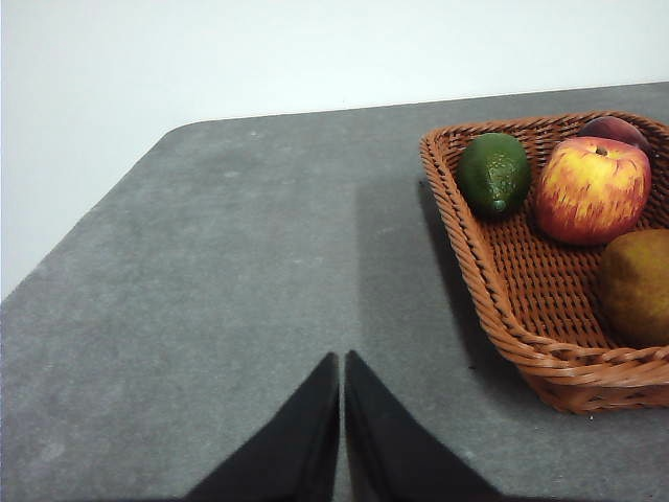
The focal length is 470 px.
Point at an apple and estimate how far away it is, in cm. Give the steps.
Location: (593, 183)
Opposite edges: (581, 244), (603, 138)
Size in the image = √((603 - 581)² + (244 - 138)²) = 108 px
Actual size ≈ 7.4 cm
Distance = focal length × actual size / size in the image = 470 × 7.4 / 108 = 32.2 cm
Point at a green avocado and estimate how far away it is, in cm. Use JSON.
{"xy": [493, 177], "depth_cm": 35.4}
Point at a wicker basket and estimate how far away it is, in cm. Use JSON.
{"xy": [530, 282], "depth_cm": 31.2}
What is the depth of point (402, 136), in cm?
59.4
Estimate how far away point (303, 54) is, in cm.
66.1
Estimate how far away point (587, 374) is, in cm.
18.8
